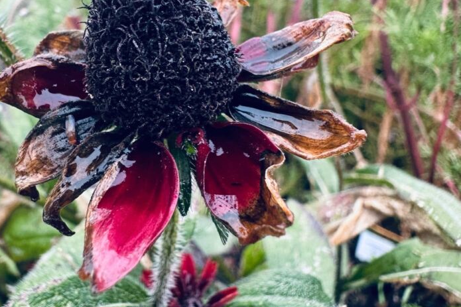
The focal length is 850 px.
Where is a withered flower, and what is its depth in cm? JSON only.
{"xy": [156, 102], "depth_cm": 10.2}
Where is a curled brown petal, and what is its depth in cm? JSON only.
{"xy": [296, 125], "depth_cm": 10.7}
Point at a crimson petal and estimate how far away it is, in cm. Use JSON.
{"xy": [128, 211], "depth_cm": 9.7}
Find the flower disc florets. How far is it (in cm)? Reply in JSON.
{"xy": [156, 50], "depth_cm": 10.2}
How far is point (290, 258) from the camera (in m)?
0.151
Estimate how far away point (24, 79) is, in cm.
10.6
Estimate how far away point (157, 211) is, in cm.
9.6
